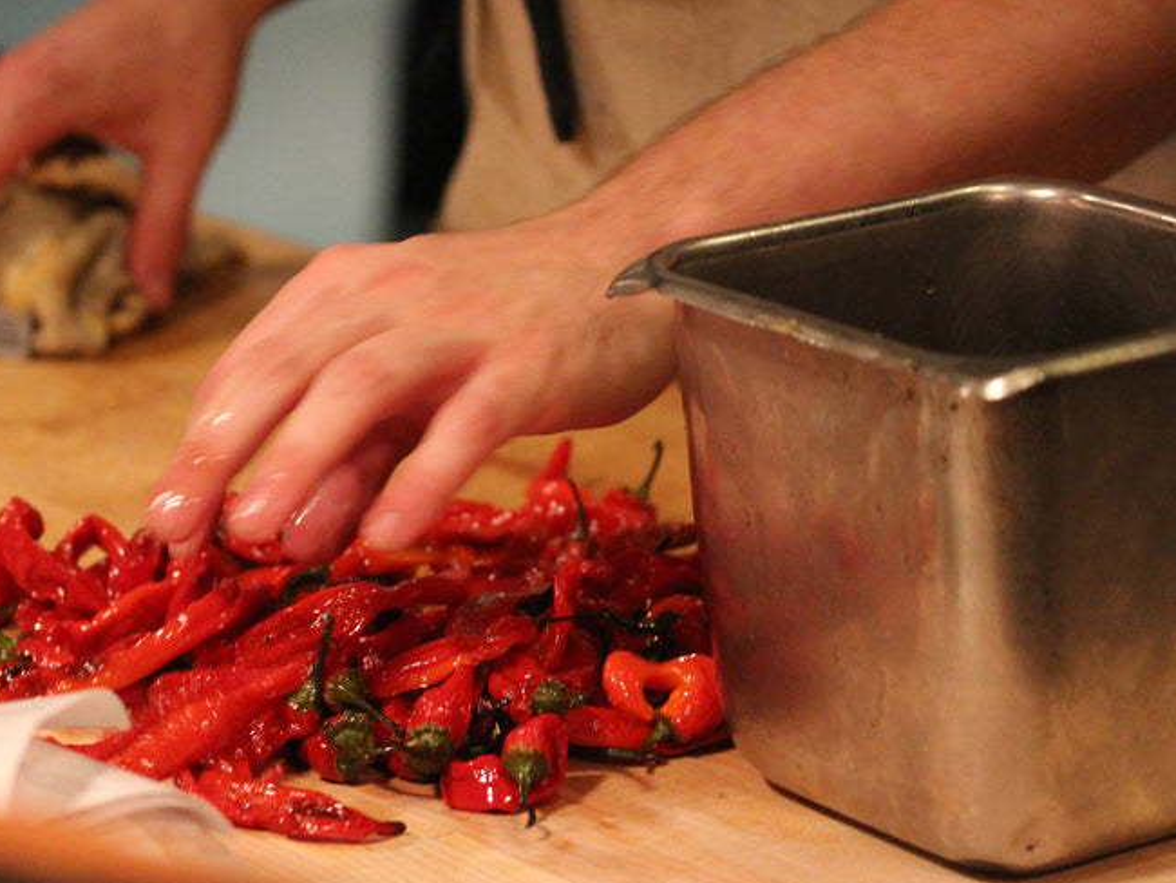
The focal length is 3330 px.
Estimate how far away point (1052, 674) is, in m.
1.01
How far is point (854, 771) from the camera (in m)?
1.07
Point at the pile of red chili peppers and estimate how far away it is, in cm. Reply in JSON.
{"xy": [348, 655], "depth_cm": 115.8}
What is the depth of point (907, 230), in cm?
111.6
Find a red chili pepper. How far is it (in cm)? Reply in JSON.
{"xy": [284, 807], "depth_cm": 109.9}
